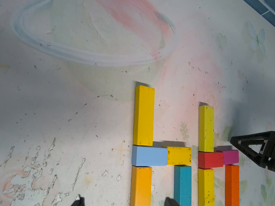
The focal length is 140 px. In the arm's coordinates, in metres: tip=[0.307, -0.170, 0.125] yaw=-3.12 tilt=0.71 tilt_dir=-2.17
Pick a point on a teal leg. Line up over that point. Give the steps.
Teal leg: pixel (182, 187)
Spot straight below the gripper: (89, 166)
Gap right in the image ≈ 0.162 m
Gap up in the image ≈ -0.047 m
Image right, in the arm's axes = (cos(yaw), sin(yaw)) = (cos(-3.12), sin(-3.12)) = (-1.000, -0.022)
Image up, in the arm's axes = (-sin(yaw), cos(yaw)) = (0.022, -1.000)
Move = gap right × image right + gap up × image up = 0.162 × (-1.000, -0.022) + (-0.047) × (0.022, -1.000) = (-0.163, 0.043) m
Goal = tip + move = (0.307, -0.170) + (-0.163, 0.043) = (0.144, -0.127) m
Length of the move = √((-0.163)² + 0.043²) = 0.169 m
Lined up before moving (within 0.02 m)? 0.169 ≥ 0.02, so no
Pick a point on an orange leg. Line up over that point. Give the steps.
Orange leg: pixel (232, 186)
Spot straight below the gripper: (89, 166)
Gap right in the image ≈ 0.311 m
Gap up in the image ≈ -0.066 m
Image right, in the arm's axes = (cos(yaw), sin(yaw)) = (cos(-3.12), sin(-3.12)) = (-1.000, -0.022)
Image up, in the arm's axes = (-sin(yaw), cos(yaw)) = (0.022, -1.000)
Move = gap right × image right + gap up × image up = 0.311 × (-1.000, -0.022) + (-0.066) × (0.022, -1.000) = (-0.312, 0.059) m
Goal = tip + move = (0.307, -0.170) + (-0.312, 0.059) = (-0.005, -0.111) m
Length of the move = √((-0.312)² + 0.059²) = 0.318 m
Lined up before moving (within 0.02 m)? 0.318 ≥ 0.02, so no
